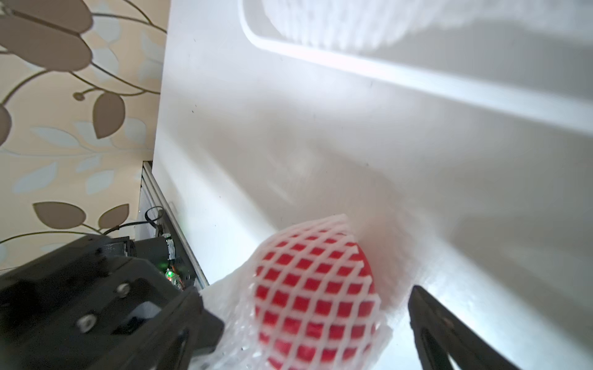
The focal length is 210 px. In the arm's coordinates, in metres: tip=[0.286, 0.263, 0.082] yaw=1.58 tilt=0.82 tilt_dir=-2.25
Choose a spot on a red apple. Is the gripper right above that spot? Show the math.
Red apple: at (314, 288)
Where the gripper would land: (332, 280)
Offset right in the picture: about -0.004 m
Offset up in the picture: about -0.002 m
Picture right, in the arm's axes = (cos(yaw), sin(yaw)) = (cos(1.58), sin(1.58)) = (-0.009, 1.000)
Picture up, in the arm's axes = (-sin(yaw), cos(yaw)) = (-1.000, -0.009)
Move = offset right * picture right + offset up * picture up = -0.004 * (-0.009, 1.000) + (-0.002) * (-1.000, -0.009) = (0.002, -0.004) m
New position = tip + move = (0.286, 0.263) + (0.002, -0.004) = (0.288, 0.259) m
Length of the move = sqrt(0.002^2 + (-0.004)^2) = 0.004 m
Lined up (within 0.02 m)? 0.004 < 0.02, so yes
